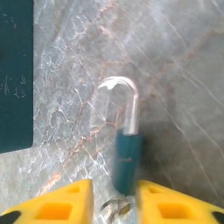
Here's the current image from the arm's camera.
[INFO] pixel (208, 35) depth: 73 millimetres.
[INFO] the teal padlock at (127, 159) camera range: 87 millimetres.
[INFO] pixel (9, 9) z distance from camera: 159 millimetres.
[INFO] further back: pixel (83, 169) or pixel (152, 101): Pixel (83, 169).
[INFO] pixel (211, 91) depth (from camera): 73 millimetres.
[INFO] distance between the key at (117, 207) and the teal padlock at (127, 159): 45 millimetres.
